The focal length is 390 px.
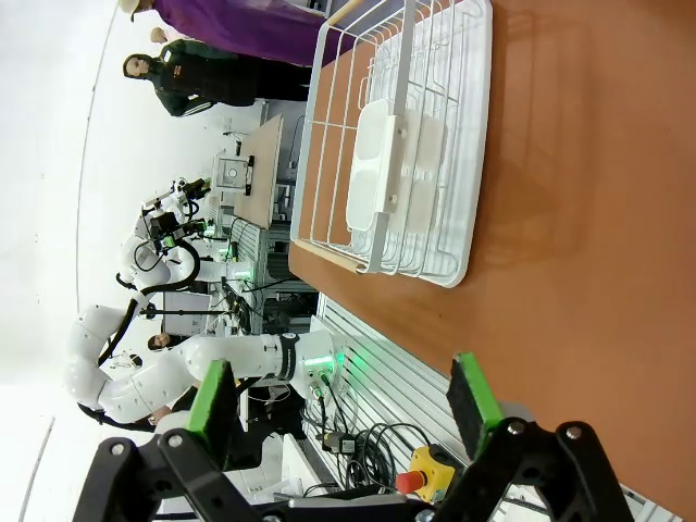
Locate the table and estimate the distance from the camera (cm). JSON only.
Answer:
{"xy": [609, 240], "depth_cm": 32.2}

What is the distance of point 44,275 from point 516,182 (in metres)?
4.558

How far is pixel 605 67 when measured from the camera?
1.014ft

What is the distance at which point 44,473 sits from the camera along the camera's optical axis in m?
2.528

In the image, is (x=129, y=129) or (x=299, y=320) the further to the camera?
(x=129, y=129)

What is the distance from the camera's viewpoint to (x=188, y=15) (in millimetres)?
1766

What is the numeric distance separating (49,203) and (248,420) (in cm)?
325.3

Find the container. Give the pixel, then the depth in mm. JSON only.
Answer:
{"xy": [375, 179], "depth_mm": 436}

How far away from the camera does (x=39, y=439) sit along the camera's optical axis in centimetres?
289.1

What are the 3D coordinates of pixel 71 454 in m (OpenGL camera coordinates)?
(-2.718, -1.818, -2.863)

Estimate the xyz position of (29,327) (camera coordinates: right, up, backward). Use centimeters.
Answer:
(-352.0, -65.8, -329.9)

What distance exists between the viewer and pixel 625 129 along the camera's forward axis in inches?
11.75

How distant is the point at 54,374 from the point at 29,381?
0.365 meters

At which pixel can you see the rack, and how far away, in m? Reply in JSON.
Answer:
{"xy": [402, 143], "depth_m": 0.413}

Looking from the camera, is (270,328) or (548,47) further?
(270,328)

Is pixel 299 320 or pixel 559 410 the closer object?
pixel 559 410

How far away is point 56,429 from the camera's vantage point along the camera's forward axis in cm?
312.2

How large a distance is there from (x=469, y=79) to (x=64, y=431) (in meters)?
4.587

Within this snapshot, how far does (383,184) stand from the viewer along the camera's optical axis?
0.413 m

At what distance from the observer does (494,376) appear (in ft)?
1.480
